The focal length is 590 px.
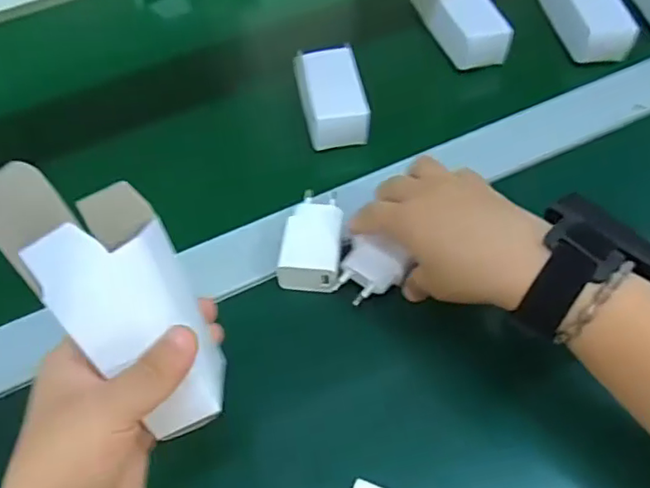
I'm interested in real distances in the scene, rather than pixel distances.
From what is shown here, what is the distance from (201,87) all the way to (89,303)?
2.235ft

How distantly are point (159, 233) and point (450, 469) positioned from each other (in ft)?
0.785

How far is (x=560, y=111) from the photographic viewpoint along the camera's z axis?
0.535m

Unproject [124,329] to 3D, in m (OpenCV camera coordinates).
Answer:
(-0.086, 0.037, 0.250)

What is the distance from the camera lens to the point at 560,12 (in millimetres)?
576

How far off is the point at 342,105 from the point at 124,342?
0.988ft

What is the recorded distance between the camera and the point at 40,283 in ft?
0.756

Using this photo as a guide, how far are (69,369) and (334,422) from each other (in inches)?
7.71

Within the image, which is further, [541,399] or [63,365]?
[541,399]

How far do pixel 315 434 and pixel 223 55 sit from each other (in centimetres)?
63.8

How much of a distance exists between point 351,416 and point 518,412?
0.349ft

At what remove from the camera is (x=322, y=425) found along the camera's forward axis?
0.390m

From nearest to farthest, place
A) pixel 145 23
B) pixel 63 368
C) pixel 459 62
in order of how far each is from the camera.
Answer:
pixel 63 368
pixel 459 62
pixel 145 23

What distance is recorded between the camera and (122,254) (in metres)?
0.248

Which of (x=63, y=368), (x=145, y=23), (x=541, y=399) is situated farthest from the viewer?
(x=145, y=23)

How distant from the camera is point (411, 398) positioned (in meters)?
0.390

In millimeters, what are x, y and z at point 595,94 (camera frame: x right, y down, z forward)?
(236, -130, 530)

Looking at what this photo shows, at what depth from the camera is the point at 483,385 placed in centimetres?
37.7

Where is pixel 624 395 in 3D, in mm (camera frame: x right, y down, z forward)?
(152, 77, 301)

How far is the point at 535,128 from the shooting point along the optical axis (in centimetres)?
54.1

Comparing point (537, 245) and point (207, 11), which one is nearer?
point (537, 245)

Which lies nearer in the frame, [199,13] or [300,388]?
[300,388]

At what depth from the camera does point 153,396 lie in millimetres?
239
